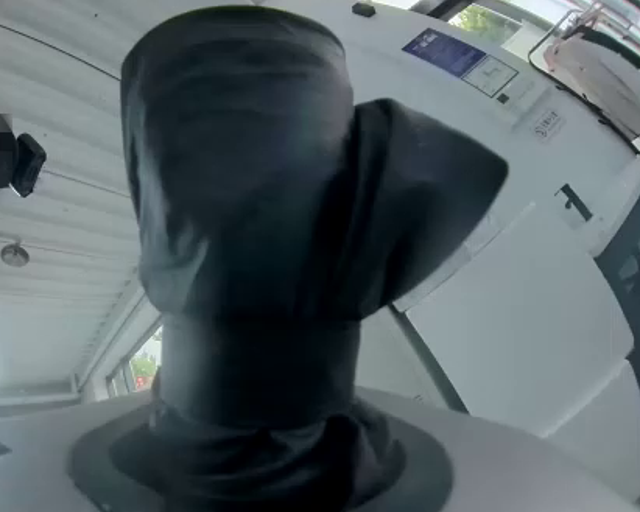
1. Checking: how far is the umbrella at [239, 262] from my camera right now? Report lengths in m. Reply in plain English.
The umbrella at [239, 262] lies at roughly 0.066 meters from the camera.
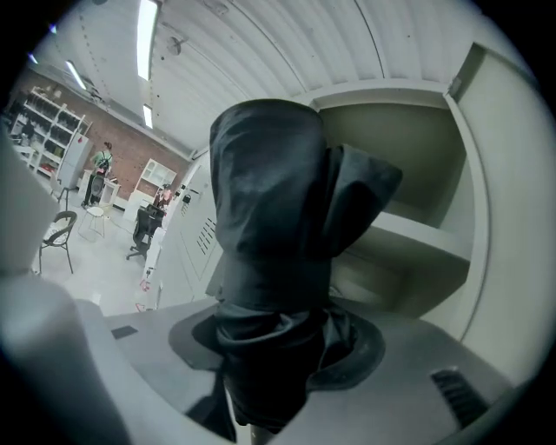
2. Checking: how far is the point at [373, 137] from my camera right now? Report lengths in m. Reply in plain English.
The point at [373, 137] lies at roughly 0.208 meters from the camera.
